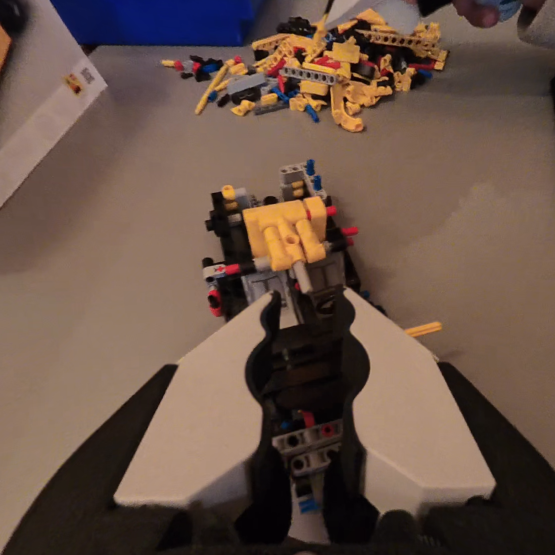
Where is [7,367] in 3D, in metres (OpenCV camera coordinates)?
(-0.163, 0.058, 0.232)

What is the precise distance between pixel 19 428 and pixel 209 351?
17.5 centimetres

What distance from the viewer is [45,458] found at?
0.630 ft

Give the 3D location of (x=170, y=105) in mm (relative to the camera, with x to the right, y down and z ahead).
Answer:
(-101, -164, 395)

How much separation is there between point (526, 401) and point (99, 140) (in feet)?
1.324

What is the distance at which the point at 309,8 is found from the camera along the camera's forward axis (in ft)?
1.633

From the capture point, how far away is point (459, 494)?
56 mm

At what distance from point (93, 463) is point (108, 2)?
52.4 centimetres

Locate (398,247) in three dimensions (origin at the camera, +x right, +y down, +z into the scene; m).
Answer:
(0.086, -0.019, 0.246)

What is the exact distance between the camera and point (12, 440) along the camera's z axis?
7.91 inches

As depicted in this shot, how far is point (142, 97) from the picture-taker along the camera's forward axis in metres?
0.412

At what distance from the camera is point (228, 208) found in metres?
0.250

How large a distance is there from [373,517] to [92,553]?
135 millimetres

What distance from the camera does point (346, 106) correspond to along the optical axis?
0.351 m

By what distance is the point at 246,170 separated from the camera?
31.9 cm

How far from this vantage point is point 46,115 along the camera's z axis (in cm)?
37.2
